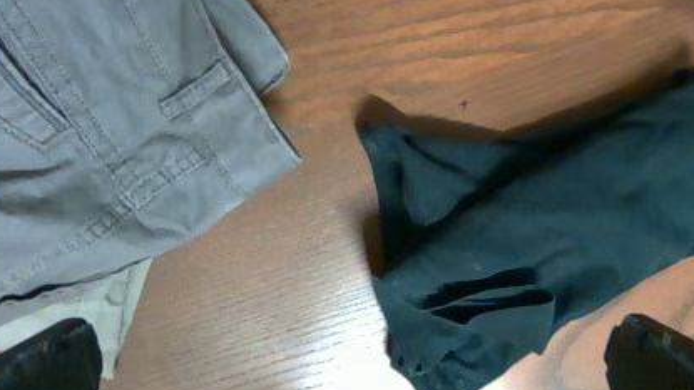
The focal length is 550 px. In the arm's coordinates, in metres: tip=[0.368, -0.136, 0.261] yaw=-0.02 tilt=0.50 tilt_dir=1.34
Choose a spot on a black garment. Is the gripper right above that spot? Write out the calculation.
Black garment: pixel (535, 220)
Spot straight below the gripper: (306, 217)
Error right in the image ~ 0.137 m
Error up in the image ~ 0.003 m
Image right, in the arm's axes = (cos(yaw), sin(yaw)) = (cos(-0.02), sin(-0.02)) = (1.000, -0.020)
Image up, in the arm's axes = (-sin(yaw), cos(yaw)) = (0.020, 1.000)
Move = error right * image right + error up * image up = 0.137 * (1.000, -0.020) + 0.003 * (0.020, 1.000) = (0.137, 0.000) m
Target = tip + move = (0.368, -0.136) + (0.137, 0.000) = (0.505, -0.136) m
Length of the move = sqrt(0.137**2 + 0.000**2) = 0.137 m
Lined up (within 0.02 m)? 0.137 >= 0.02, so no
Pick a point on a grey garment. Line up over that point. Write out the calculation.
Grey garment: pixel (47, 54)
Spot straight below the gripper: (306, 217)
Error right in the image ~ -0.129 m
Error up in the image ~ 0.085 m
Image right, in the arm's axes = (cos(yaw), sin(yaw)) = (cos(-0.02), sin(-0.02)) = (1.000, -0.020)
Image up, in the arm's axes = (-sin(yaw), cos(yaw)) = (0.020, 1.000)
Move = error right * image right + error up * image up = -0.129 * (1.000, -0.020) + 0.085 * (0.020, 1.000) = (-0.127, 0.088) m
Target = tip + move = (0.368, -0.136) + (-0.127, 0.088) = (0.241, -0.048) m
Length of the move = sqrt((-0.127)**2 + 0.088**2) = 0.155 m
Lined up to begin with (within 0.02 m)? 0.155 >= 0.02, so no
